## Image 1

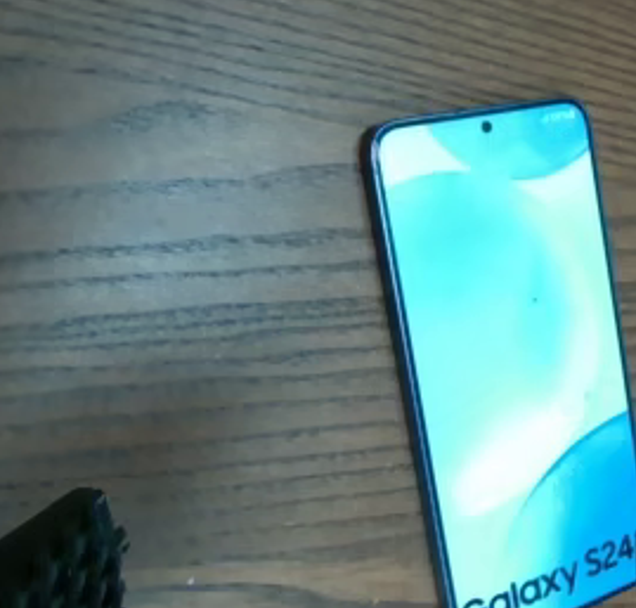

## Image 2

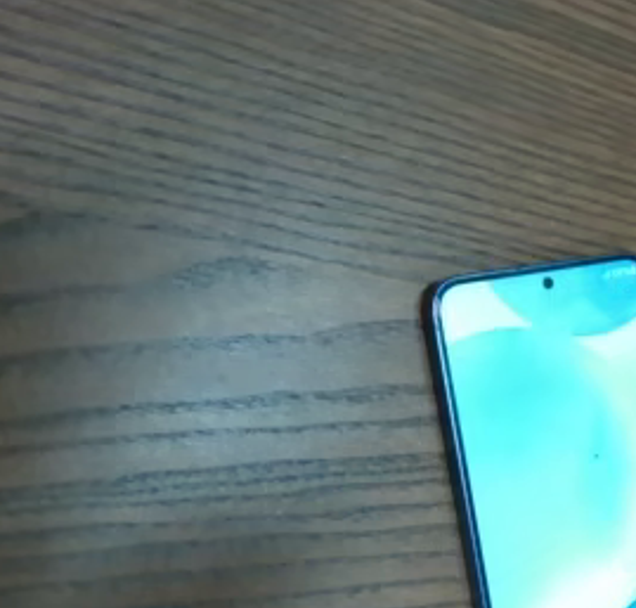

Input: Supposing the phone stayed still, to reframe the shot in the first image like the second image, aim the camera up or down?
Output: up
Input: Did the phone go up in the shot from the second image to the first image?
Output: yes
